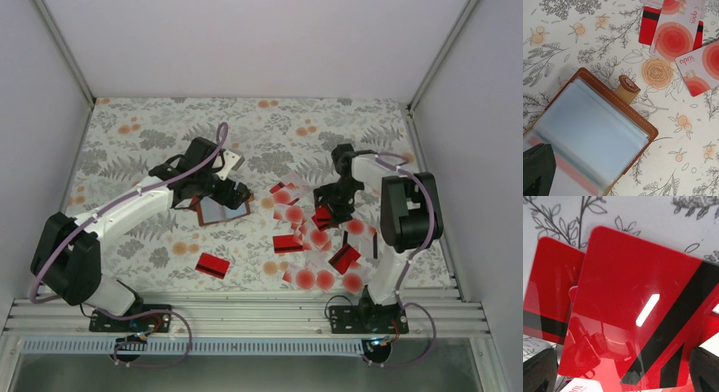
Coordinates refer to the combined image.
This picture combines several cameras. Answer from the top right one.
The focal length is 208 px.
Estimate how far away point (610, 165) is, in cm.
20.2
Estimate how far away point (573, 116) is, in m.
0.200
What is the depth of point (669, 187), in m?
0.227
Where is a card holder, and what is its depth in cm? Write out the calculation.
Pixel: (592, 134)
Edge pixels: (544, 111), (618, 178)
Size in the image = sqrt((618 - 544)**2 + (178 - 111)**2) = 100 px
Real size ~ 9.8 cm
Depth = focal length * real size / size in the image = 208 * 9.8 / 100 = 20.4 cm
